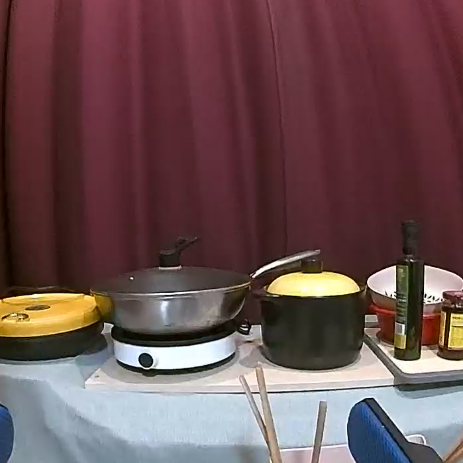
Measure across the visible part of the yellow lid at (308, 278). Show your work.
Real size ≈ 15.5 cm
Endpoints: (275, 278), (352, 278)
Size in pixels = 352 - 275 = 77 px
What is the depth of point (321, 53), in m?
0.970
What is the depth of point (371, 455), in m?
0.100
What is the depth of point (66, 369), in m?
0.775
